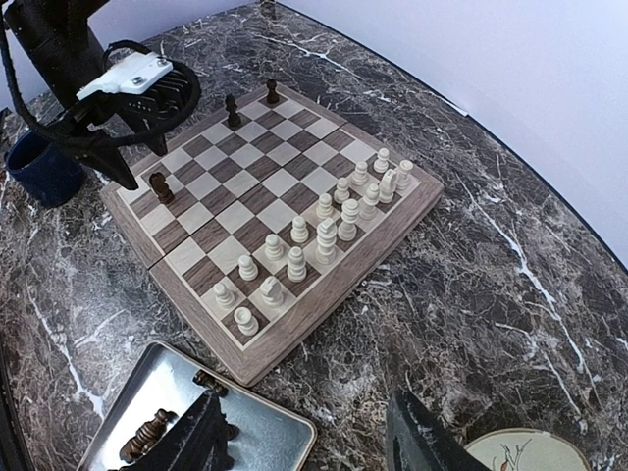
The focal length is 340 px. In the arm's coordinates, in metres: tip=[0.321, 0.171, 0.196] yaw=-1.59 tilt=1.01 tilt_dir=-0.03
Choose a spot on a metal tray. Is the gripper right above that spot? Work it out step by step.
Metal tray: at (276, 439)
Where the gripper would land: (304, 419)
Gap right in the image ≈ -0.023 m
Gap up in the image ≈ -0.017 m
Image right, in the arm's axes = (cos(yaw), sin(yaw)) = (cos(-1.59), sin(-1.59)) = (-0.019, -1.000)
Image up, in the arm's axes = (-sin(yaw), cos(yaw)) = (1.000, -0.019)
Move = gap right × image right + gap up × image up = -0.023 × (-0.019, -1.000) + (-0.017) × (1.000, -0.019) = (-0.017, 0.023) m
Target = tip + move = (0.321, 0.171) + (-0.017, 0.023) = (0.304, 0.194) m
Distance to move = √((-0.017)² + 0.023²) = 0.029 m
Lined up (within 0.02 m)? 0.029 ≥ 0.02, so no
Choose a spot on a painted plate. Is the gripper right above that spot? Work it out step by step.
Painted plate: at (511, 448)
Where the gripper would land: (304, 419)
Gap right in the image ≈ 0.179 m
Gap up in the image ≈ -0.048 m
Image right, in the arm's axes = (cos(yaw), sin(yaw)) = (cos(-1.59), sin(-1.59)) = (-0.019, -1.000)
Image up, in the arm's axes = (-sin(yaw), cos(yaw)) = (1.000, -0.019)
Move = gap right × image right + gap up × image up = 0.179 × (-0.019, -1.000) + (-0.048) × (1.000, -0.019) = (-0.051, -0.178) m
Target = tip + move = (0.321, 0.171) + (-0.051, -0.178) = (0.270, -0.007) m
Distance to move = √((-0.051)² + (-0.178)²) = 0.185 m
Lined up (within 0.02 m)? 0.185 ≥ 0.02, so no
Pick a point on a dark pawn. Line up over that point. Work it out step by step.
Dark pawn: at (234, 120)
Where the gripper would land: (304, 419)
Gap right in the image ≈ -0.086 m
Gap up in the image ≈ 0.326 m
Image right, in the arm's axes = (cos(yaw), sin(yaw)) = (cos(-1.59), sin(-1.59)) = (-0.019, -1.000)
Image up, in the arm's axes = (-sin(yaw), cos(yaw)) = (1.000, -0.019)
Move = gap right × image right + gap up × image up = -0.086 × (-0.019, -1.000) + 0.326 × (1.000, -0.019) = (0.328, 0.080) m
Target = tip + move = (0.321, 0.171) + (0.328, 0.080) = (0.649, 0.251) m
Distance to move = √(0.328² + 0.080²) = 0.338 m
Lined up before moving (within 0.02 m)? 0.338 ≥ 0.02, so no
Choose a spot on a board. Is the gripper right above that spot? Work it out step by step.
Board: at (240, 182)
Where the gripper would land: (304, 419)
Gap right in the image ≈ -0.066 m
Gap up in the image ≈ 0.230 m
Image right, in the arm's axes = (cos(yaw), sin(yaw)) = (cos(-1.59), sin(-1.59)) = (-0.019, -1.000)
Image up, in the arm's axes = (-sin(yaw), cos(yaw)) = (1.000, -0.019)
Move = gap right × image right + gap up × image up = -0.066 × (-0.019, -1.000) + 0.230 × (1.000, -0.019) = (0.231, 0.062) m
Target = tip + move = (0.321, 0.171) + (0.231, 0.062) = (0.552, 0.233) m
Distance to move = √(0.231² + 0.062²) = 0.239 m
Lined up (within 0.02 m)? 0.239 ≥ 0.02, so no
